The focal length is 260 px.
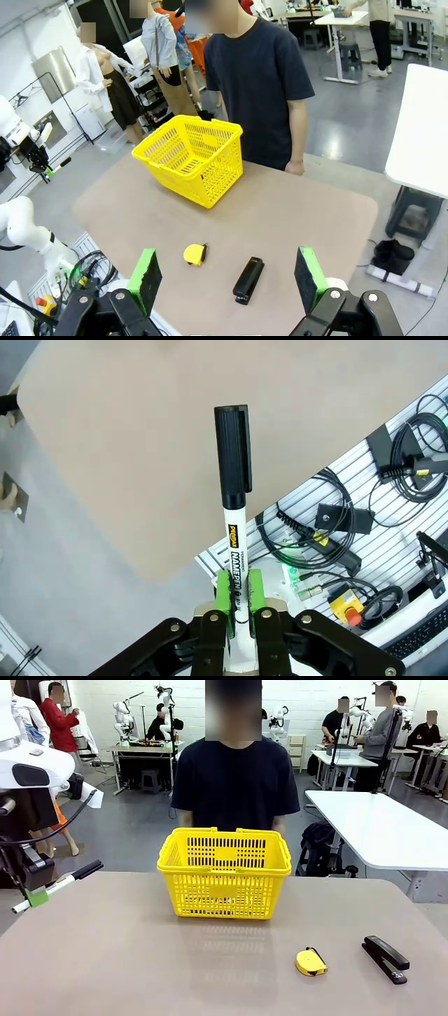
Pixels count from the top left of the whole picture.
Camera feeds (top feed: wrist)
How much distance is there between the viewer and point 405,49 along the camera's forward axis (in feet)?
8.929

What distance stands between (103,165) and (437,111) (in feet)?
11.071

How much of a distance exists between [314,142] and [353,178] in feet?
2.061

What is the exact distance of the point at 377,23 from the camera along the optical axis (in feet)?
7.235

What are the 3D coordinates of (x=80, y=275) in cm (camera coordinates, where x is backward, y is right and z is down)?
(-101.4, -65.3, 46.7)

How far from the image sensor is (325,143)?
2.192 meters

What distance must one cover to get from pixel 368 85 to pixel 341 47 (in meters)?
0.707

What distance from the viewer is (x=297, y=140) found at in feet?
2.953

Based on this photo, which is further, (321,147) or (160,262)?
(321,147)

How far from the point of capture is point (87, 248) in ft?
4.148

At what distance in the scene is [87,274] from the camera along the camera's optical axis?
1003 mm

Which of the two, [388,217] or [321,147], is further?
[321,147]

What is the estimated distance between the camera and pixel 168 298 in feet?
2.236

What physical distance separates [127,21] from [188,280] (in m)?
4.041

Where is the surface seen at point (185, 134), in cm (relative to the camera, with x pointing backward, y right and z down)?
(-102.4, -14.2, -16.8)

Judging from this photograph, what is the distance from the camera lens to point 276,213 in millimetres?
749

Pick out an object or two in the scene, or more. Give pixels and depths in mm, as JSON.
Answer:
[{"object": "tape measure", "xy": [194, 254], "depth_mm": 703}]

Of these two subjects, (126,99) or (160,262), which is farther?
(126,99)
